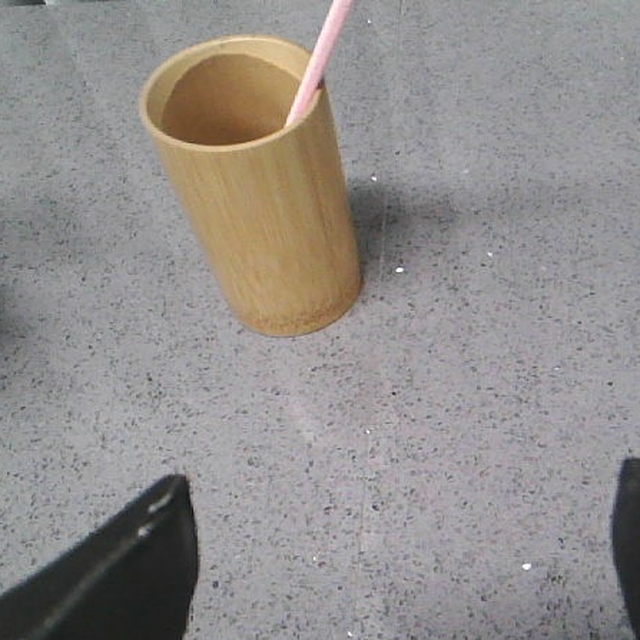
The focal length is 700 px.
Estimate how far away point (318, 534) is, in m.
0.317
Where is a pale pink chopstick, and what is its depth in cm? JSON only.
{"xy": [320, 56], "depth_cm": 28.4}
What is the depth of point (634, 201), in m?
0.427
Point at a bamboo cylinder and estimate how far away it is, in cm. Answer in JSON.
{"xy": [264, 188], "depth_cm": 29.6}
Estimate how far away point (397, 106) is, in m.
0.499
